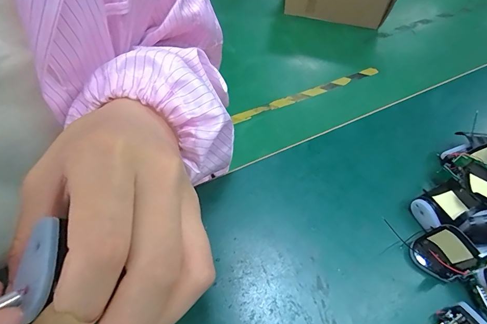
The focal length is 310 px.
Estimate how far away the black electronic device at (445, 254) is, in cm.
23.1
